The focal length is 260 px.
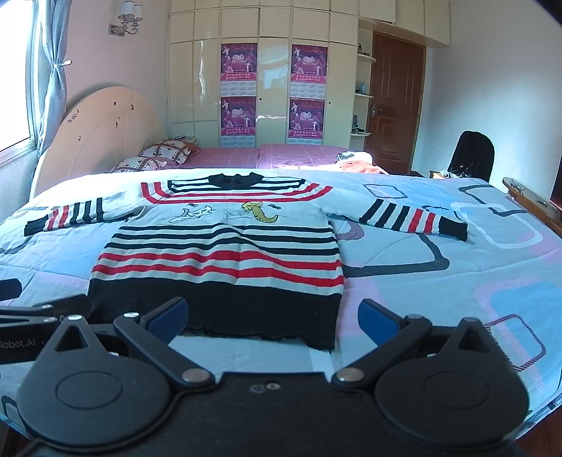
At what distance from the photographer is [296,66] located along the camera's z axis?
7.657 feet

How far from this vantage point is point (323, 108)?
2.618 meters

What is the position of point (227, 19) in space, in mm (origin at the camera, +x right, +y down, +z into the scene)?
(-492, -2302, 1973)

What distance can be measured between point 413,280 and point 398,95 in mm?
3517

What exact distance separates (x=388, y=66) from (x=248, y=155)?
237.6 centimetres

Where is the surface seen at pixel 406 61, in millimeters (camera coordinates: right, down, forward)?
(1754, -2388, 2567)

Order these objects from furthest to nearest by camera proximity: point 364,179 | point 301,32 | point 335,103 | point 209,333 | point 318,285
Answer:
1. point 335,103
2. point 301,32
3. point 364,179
4. point 318,285
5. point 209,333

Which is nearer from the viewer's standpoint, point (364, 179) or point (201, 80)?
point (364, 179)

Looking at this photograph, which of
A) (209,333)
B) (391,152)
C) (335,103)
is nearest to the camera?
(209,333)

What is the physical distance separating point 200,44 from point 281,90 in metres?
1.042

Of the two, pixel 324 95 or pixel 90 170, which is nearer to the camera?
pixel 90 170

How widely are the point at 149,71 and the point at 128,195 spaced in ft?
6.721

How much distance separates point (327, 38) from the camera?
7.023 ft

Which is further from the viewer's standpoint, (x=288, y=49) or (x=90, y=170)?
(x=288, y=49)

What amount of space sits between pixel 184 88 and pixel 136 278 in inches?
108.85

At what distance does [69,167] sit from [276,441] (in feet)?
5.158

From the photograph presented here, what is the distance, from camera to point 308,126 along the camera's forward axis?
8.953ft

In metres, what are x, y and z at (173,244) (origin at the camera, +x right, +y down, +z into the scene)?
(-0.177, 0.007, 0.435)

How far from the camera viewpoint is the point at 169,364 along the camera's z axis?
0.061m

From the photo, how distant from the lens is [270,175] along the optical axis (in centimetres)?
75.9

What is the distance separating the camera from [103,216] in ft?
1.682

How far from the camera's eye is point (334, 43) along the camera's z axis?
2.171m

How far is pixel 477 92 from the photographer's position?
1.869 meters
